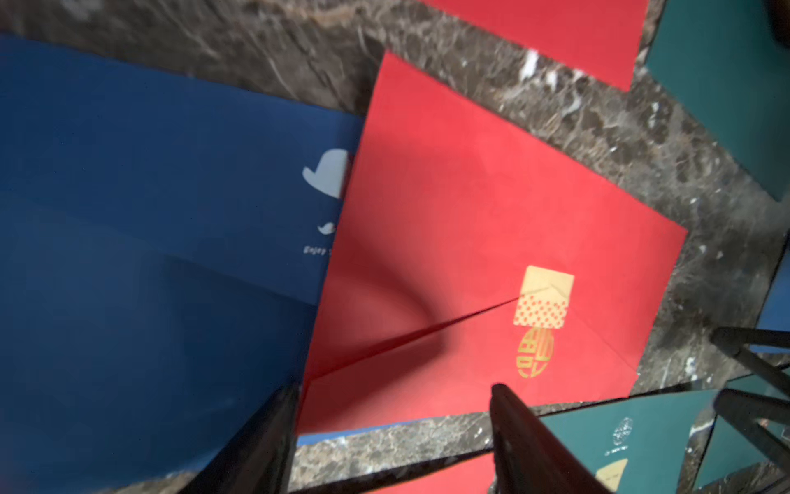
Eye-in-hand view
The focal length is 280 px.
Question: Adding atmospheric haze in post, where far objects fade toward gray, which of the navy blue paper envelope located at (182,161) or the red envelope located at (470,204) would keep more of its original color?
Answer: the navy blue paper envelope

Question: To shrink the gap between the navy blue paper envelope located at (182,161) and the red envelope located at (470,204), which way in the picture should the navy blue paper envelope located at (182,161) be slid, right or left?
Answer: right

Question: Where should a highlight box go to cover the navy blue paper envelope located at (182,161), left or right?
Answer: left

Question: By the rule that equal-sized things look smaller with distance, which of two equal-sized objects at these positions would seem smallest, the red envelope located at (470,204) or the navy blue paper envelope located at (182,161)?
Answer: the red envelope

